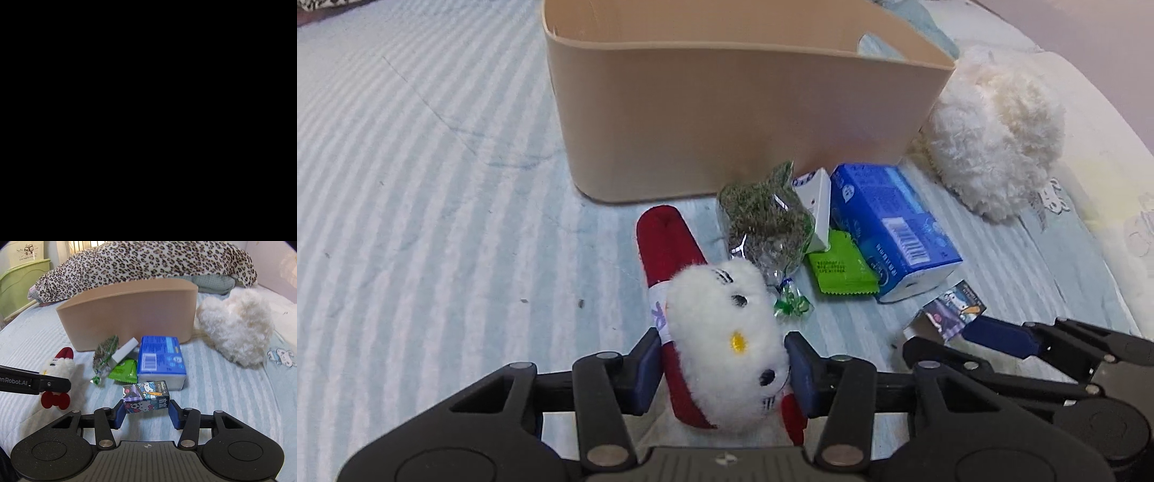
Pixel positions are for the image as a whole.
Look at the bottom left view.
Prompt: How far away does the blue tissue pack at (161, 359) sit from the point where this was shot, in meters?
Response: 0.20

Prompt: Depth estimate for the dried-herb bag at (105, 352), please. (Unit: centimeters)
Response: 22

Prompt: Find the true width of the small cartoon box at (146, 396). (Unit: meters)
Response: 0.03

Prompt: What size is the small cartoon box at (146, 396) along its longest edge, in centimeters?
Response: 4

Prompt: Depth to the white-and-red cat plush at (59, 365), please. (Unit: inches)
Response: 7

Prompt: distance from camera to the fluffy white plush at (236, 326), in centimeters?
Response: 20

